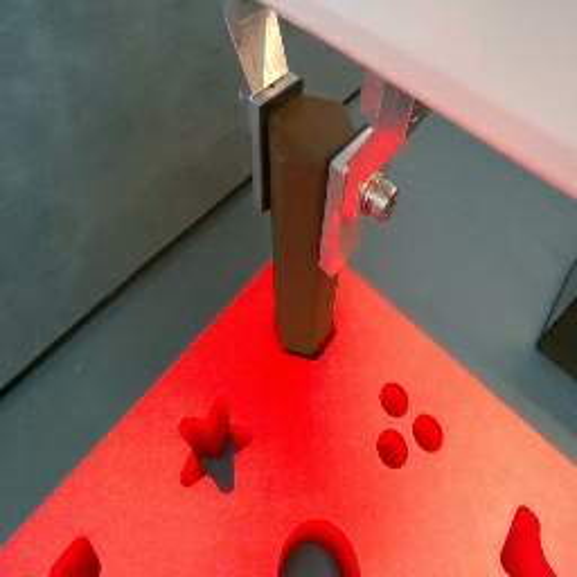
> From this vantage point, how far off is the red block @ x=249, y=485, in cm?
approx. 16.4 cm
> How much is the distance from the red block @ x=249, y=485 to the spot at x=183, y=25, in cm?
approx. 26.9 cm
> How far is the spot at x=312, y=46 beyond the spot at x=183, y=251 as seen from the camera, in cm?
approx. 5.8 cm
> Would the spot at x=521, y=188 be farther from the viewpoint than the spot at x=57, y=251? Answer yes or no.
yes
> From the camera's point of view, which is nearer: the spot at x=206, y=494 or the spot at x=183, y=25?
the spot at x=206, y=494
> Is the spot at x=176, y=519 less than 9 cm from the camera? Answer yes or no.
no
